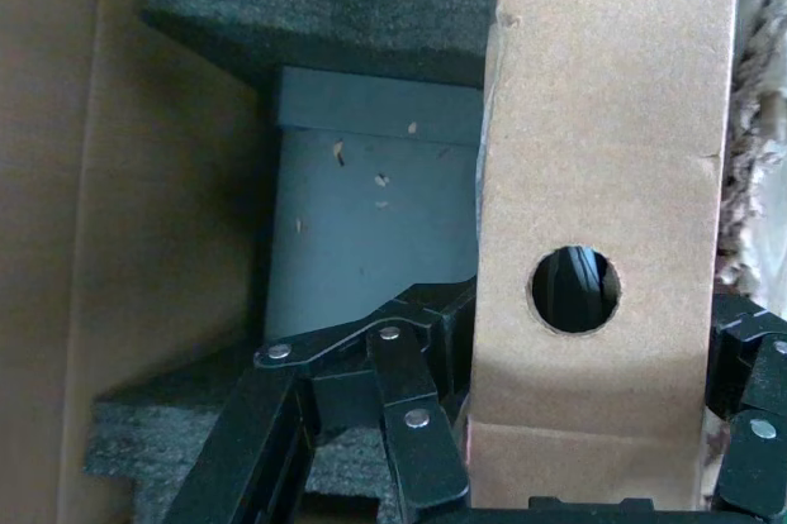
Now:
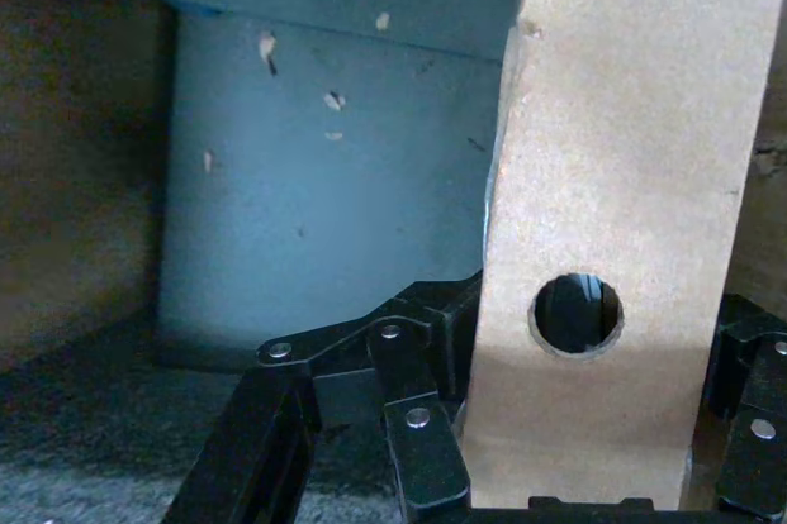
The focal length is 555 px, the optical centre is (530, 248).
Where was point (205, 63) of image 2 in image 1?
[298, 162]
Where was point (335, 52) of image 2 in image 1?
[382, 149]
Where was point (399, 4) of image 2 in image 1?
[423, 116]
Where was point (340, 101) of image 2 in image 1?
[385, 180]
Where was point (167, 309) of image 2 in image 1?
[270, 330]
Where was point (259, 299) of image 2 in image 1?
[332, 320]
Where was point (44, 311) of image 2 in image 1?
[194, 331]
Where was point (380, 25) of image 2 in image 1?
[411, 130]
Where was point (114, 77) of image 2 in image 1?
[238, 174]
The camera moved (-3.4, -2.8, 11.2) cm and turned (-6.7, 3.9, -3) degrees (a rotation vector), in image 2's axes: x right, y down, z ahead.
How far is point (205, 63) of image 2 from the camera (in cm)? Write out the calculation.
In image 1: (298, 162)
Lens distortion: small
With the camera's turn undone = (298, 162) rotated by (6.7, -3.9, 3) degrees = (252, 76)
Parallax in x = 252 − 205 = 47 px
Pixels from centre = 252 − 530 = -278 px
Depth = (focal length × move right − pixels from centre × move ahead) / parallax = (555 × (-3.4) − (-278) × 11.2) / 47 = (-1887 − (-3113.6)) / 47 = 1226.6 / 47 = 26.1 cm
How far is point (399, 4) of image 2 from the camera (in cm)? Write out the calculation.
In image 1: (423, 116)
Lens distortion: small
With the camera's turn undone = (423, 116) rotated by (6.7, -3.9, 3) degrees = (388, 36)
Parallax in y = 36 − 4 = 32 px
Pixels from centre = 36 − 248 = -212 px
Depth = (focal length × move down − pixels from centre × move ahead) / parallax = (555 × (-2.8) − (-212) × 11.2) / 32 = (-1554 − (-2374.4)) / 32 = 820.4 / 32 = 25.6 cm
